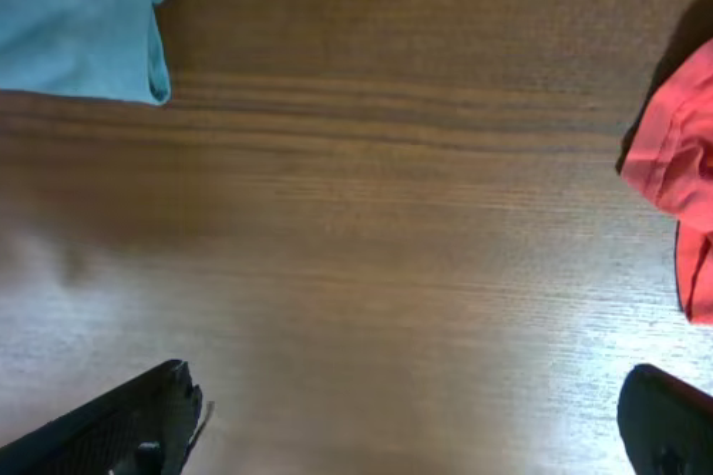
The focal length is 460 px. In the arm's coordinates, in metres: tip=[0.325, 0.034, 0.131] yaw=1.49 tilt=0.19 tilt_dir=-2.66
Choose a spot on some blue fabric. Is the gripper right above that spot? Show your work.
Blue fabric: at (59, 36)
Where the gripper would land: (438, 214)
Gap right in the image ≈ -0.176 m
Gap up in the image ≈ 0.083 m
Image right, in the arm's axes = (cos(yaw), sin(yaw)) = (cos(1.49), sin(1.49)) = (0.081, 0.997)
Image up, in the arm's axes = (-sin(yaw), cos(yaw)) = (-0.997, 0.081)
Move = gap right × image right + gap up × image up = -0.176 × (0.081, 0.997) + 0.083 × (-0.997, 0.081) = (-0.097, -0.169) m
Goal = tip + move = (0.325, 0.034) + (-0.097, -0.169) = (0.228, -0.135) m
Length of the move = √((-0.097)² + (-0.169)²) = 0.195 m
Lined up (within 0.02 m)? 0.195 ≥ 0.02, so no
